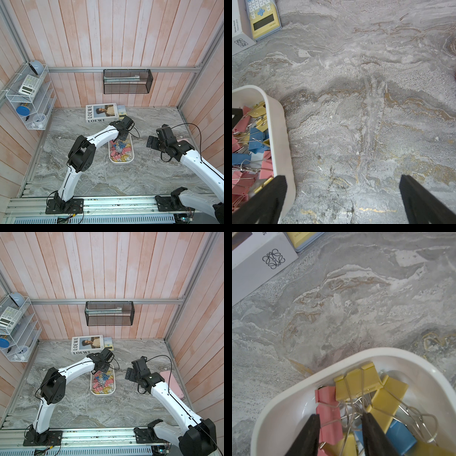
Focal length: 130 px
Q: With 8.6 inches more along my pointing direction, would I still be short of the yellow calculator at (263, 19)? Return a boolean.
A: True
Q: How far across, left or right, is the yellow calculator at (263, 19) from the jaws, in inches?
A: 8.4 left
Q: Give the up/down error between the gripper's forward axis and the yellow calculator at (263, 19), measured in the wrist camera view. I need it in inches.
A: 5.6 up
